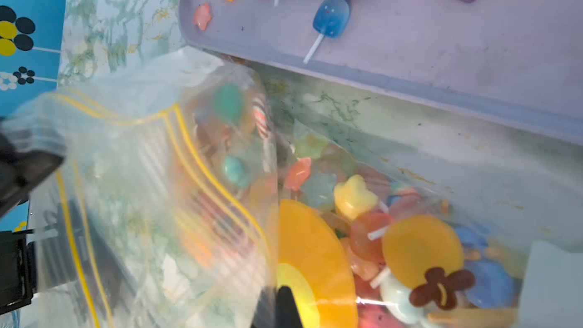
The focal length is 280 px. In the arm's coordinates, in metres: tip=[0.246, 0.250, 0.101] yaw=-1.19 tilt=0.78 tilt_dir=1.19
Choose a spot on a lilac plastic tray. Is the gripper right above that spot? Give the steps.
Lilac plastic tray: pixel (535, 58)
Spot straight below the gripper: (324, 263)
Gap right in the picture ≈ 0.081 m
Gap up in the picture ≈ 0.088 m
Picture right, in the arm's axes = (cos(yaw), sin(yaw)) = (cos(-1.19), sin(-1.19)) = (0.372, -0.928)
Picture up, in the arm's axes = (-sin(yaw), cos(yaw)) = (0.928, 0.372)
Move = gap right × picture right + gap up × picture up = 0.081 × (0.372, -0.928) + 0.088 × (0.928, 0.372) = (0.112, -0.042) m
New position = tip + move = (0.246, 0.250) + (0.112, -0.042) = (0.358, 0.208) m
Length of the move = √(0.112² + (-0.042)²) = 0.120 m
Lined up (within 0.02 m)? 0.120 ≥ 0.02, so no
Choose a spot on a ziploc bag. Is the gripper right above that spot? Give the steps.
Ziploc bag: pixel (435, 313)
Spot straight below the gripper: (324, 263)
Gap right in the picture ≈ 0.045 m
Gap up in the picture ≈ -0.008 m
Picture right, in the arm's axes = (cos(yaw), sin(yaw)) = (cos(-1.19), sin(-1.19)) = (0.372, -0.928)
Picture up, in the arm's axes = (-sin(yaw), cos(yaw)) = (0.928, 0.372)
Move = gap right × picture right + gap up × picture up = 0.045 × (0.372, -0.928) + (-0.008) × (0.928, 0.372) = (0.009, -0.045) m
New position = tip + move = (0.246, 0.250) + (0.009, -0.045) = (0.255, 0.205) m
Length of the move = √(0.009² + (-0.045)²) = 0.046 m
Lined up (within 0.02 m)? 0.046 ≥ 0.02, so no
